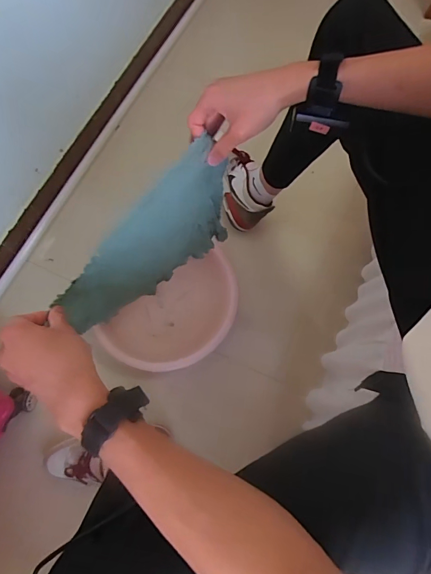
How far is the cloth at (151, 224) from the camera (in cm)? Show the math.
Edges: (226, 162), (72, 329)
Real span ≈ 34.9 cm
Span in the image = √((226 − 72)² + (329 − 162)²) = 227 px
Focal length ≈ 380 px
Depth = focal length × real span / span in the image = 380 × 34.9 / 227 = 58.4 cm
